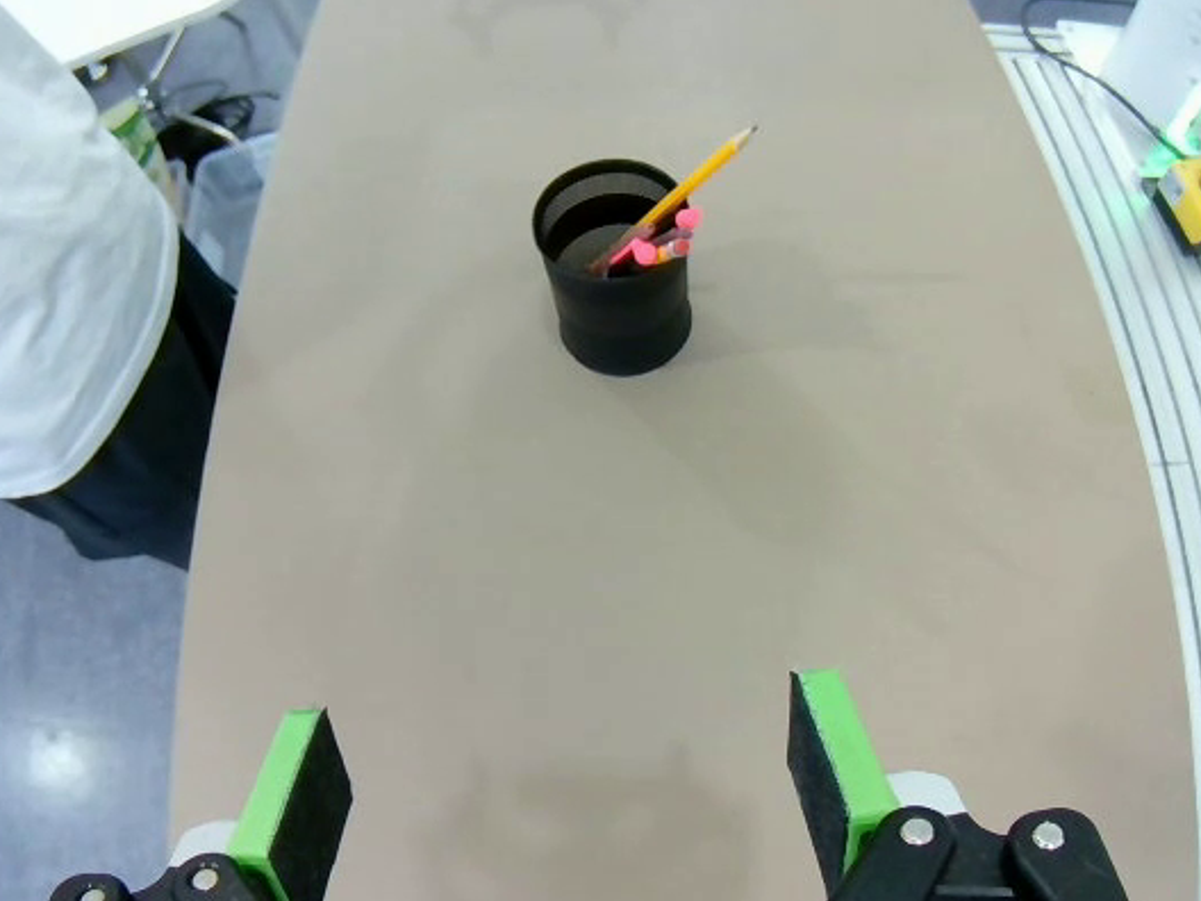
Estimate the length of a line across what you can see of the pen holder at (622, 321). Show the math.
Real size ~ 12.5 cm
Edge pixels: (597, 163), (628, 374)
Size in pixels = sqrt((628 - 597)**2 + (374 - 163)**2) = 213 px
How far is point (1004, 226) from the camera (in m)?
0.490
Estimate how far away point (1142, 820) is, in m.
0.346
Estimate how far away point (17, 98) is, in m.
0.473
